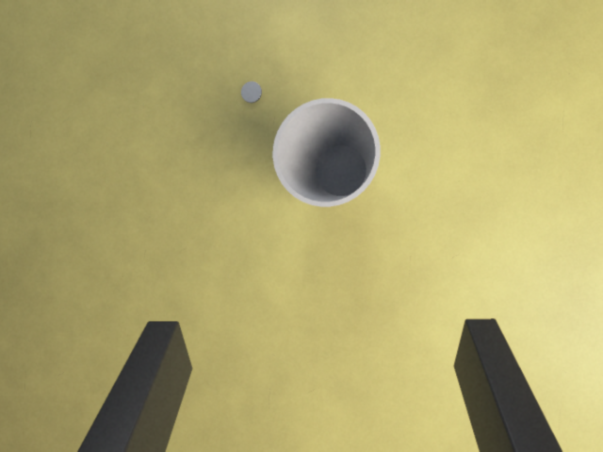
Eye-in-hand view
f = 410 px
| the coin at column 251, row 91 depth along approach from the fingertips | 266mm |
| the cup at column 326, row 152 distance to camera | 341mm |
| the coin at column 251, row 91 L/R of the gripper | Left |
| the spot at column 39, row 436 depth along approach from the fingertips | 119mm |
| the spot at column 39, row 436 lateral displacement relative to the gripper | Left: 266mm |
